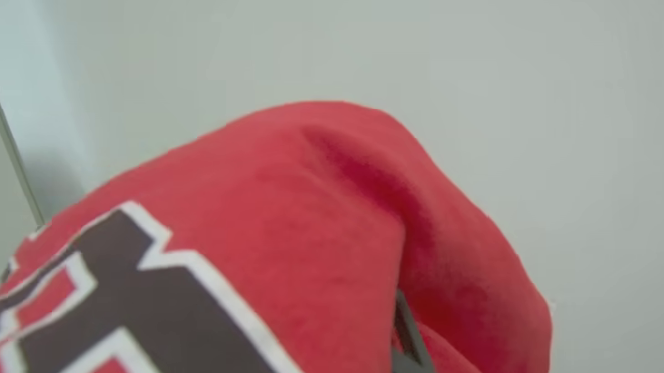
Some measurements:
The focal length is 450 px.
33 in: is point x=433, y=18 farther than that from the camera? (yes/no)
No.
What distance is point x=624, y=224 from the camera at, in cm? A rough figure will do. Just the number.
45
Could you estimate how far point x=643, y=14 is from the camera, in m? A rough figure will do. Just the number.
0.41
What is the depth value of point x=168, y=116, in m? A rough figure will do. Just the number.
0.71
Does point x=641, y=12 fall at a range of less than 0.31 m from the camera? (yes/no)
No.
